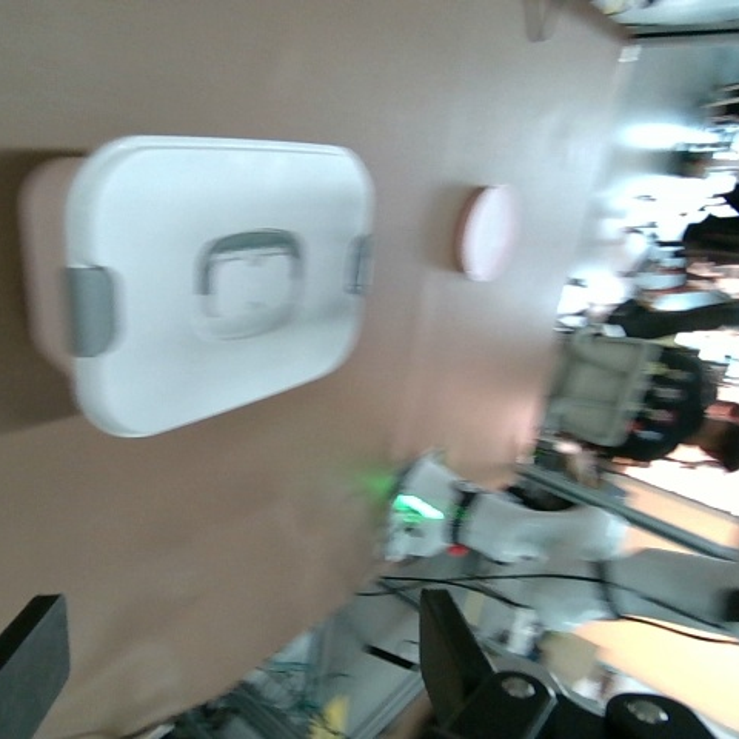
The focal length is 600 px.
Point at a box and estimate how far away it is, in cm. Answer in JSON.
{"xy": [174, 200], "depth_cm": 45.0}
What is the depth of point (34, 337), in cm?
56.4
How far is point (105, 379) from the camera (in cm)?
45.8
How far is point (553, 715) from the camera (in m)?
0.098
